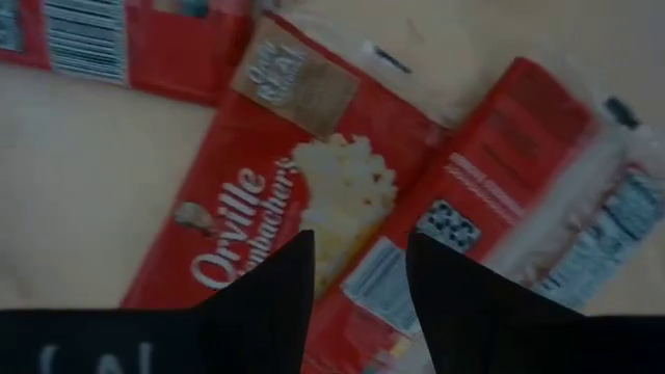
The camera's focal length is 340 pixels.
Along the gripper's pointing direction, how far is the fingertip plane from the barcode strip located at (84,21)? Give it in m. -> ~0.048 m.
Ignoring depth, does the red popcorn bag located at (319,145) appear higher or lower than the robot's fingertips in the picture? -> Higher.
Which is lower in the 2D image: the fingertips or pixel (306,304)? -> Pixel (306,304).
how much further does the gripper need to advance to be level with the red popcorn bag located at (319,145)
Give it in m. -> ~0.048 m.
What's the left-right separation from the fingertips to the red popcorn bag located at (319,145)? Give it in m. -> 0.017 m to the left.
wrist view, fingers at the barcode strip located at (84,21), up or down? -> Up.
